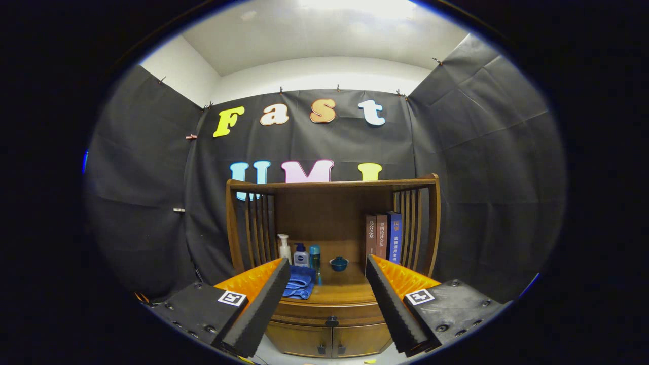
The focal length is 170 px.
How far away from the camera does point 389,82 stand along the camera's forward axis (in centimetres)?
142.6

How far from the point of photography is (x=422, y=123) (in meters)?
1.189

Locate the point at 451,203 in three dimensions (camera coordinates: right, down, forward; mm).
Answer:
(790, 100, 850)

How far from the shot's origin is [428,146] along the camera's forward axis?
1.109 m

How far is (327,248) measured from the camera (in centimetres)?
69.9

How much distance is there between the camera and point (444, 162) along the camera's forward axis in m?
0.944

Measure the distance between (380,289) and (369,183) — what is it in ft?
1.006

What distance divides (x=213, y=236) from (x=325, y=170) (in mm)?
1022

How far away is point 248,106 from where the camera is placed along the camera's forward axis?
1230 millimetres

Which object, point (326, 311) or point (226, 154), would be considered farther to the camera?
point (226, 154)

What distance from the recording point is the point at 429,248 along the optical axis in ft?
1.195

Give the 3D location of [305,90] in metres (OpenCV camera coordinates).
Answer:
(-0.223, -1.102, 1.331)

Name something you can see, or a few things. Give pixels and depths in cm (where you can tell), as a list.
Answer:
- drawer (304, 313)
- small dark knob (332, 321)
- folded blue cloth (300, 283): 40.8 cm
- small dark blue bowl (339, 263): 57.6 cm
- wooden hutch (332, 187): 41.1 cm

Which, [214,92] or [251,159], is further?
[214,92]

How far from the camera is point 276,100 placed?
4.198ft

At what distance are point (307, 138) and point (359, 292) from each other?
3.725ft

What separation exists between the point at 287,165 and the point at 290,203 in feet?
1.530
